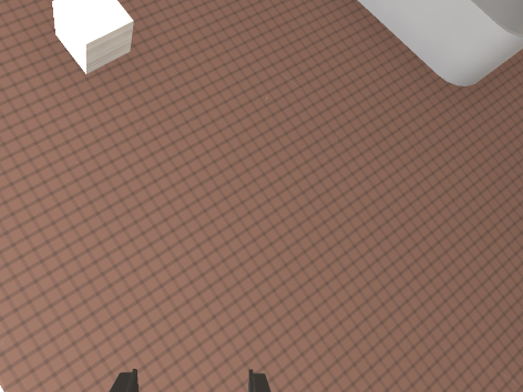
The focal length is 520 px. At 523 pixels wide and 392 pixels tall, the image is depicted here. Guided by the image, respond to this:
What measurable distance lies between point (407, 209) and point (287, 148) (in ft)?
0.398

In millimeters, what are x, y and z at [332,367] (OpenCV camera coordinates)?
(55, 133, 405)

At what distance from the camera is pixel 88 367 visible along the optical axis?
1.149ft

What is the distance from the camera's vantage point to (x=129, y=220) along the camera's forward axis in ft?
1.281

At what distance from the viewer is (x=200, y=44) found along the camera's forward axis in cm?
45.9

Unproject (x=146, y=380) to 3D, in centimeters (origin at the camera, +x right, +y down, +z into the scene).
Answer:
(-8.1, 13.0, 35.9)

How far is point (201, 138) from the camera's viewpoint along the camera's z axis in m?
0.430

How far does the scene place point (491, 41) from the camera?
18.66 inches

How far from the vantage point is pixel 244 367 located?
38.3 cm

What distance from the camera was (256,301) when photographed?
1.318 ft

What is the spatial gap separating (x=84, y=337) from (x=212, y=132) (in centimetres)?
19.1

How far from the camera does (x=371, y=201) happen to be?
462 mm

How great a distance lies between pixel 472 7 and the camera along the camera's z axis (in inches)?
18.17

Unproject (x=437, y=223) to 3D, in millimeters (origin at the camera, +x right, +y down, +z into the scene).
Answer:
(158, 24, 476)
